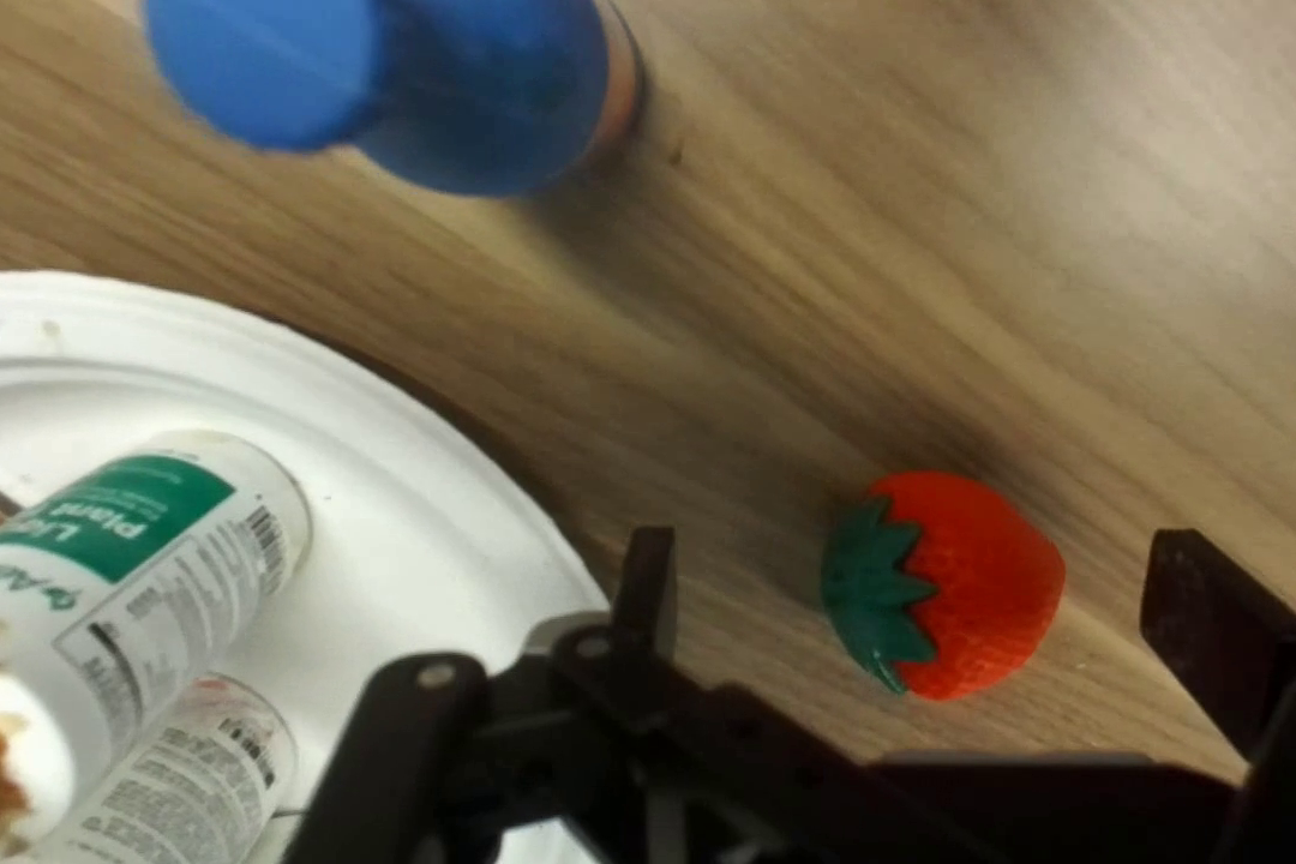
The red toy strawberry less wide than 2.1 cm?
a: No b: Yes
a
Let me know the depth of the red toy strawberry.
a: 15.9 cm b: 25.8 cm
a
